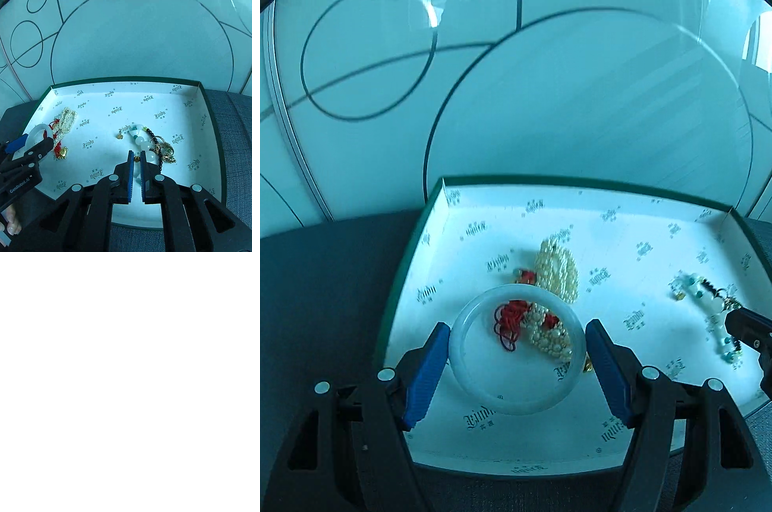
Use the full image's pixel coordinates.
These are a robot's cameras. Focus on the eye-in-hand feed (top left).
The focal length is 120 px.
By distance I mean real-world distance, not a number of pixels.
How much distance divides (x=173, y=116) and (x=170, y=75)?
121 millimetres

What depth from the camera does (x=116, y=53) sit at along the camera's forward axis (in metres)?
0.210

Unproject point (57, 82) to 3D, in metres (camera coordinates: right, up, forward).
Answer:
(-0.195, 0.119, 0.278)

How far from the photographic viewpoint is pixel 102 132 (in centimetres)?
17.7

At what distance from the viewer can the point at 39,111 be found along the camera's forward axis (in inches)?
8.51

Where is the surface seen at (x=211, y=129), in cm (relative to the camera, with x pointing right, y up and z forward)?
(11.2, -0.5, 12.8)

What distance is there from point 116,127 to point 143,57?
5.99 inches

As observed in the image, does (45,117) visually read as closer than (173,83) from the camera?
No

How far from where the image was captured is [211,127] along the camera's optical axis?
12.7cm

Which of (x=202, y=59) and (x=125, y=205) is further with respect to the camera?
(x=202, y=59)

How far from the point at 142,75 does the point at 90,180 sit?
228mm

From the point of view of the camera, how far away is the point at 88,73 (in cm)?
25.3

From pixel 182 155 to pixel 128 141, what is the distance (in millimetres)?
75

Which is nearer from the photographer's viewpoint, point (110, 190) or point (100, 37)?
point (110, 190)

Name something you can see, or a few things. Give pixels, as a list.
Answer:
- bead bracelet (145, 144)
- tiny gold charm (136, 159)

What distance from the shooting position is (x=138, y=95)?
21.0 cm

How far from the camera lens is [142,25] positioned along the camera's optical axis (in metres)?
0.157

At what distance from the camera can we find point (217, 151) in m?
0.106
